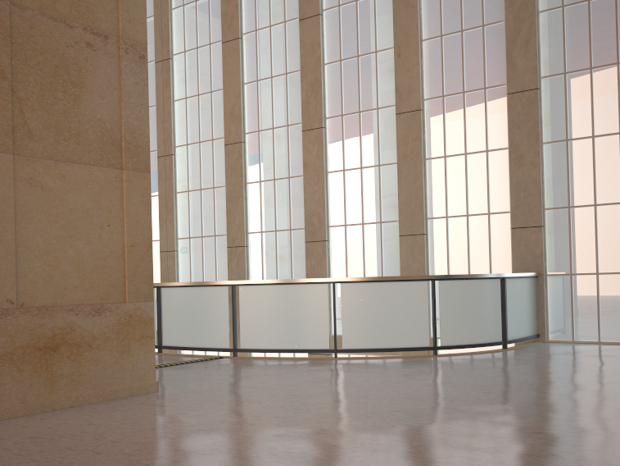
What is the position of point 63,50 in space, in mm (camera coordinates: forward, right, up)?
(10511, -3564, 2629)

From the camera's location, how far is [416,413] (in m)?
9.15

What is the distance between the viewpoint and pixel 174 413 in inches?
371

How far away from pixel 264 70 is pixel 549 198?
10406mm

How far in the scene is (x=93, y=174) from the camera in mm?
10796

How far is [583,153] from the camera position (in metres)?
18.3

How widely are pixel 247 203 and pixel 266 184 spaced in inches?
39.6

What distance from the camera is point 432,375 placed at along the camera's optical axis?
41.7ft

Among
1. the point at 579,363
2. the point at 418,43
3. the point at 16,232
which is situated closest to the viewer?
the point at 16,232

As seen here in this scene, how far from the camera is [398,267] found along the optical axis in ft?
69.3

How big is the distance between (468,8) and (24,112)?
1393 cm

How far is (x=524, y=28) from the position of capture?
19.2 m

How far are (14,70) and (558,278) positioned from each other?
13878 millimetres

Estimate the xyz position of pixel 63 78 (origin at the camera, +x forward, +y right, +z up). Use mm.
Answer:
(10472, -3558, 2224)

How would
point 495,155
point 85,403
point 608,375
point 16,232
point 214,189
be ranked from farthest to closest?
1. point 214,189
2. point 495,155
3. point 608,375
4. point 85,403
5. point 16,232

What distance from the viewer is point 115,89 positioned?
11.3 m

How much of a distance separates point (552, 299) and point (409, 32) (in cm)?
848

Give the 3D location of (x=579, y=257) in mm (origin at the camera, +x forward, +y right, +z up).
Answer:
(18260, 6679, -612)

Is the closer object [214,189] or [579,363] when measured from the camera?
[579,363]

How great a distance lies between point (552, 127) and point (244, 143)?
33.3 ft

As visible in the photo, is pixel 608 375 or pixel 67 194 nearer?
pixel 67 194

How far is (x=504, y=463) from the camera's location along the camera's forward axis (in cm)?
659

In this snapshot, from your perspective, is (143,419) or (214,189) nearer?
(143,419)
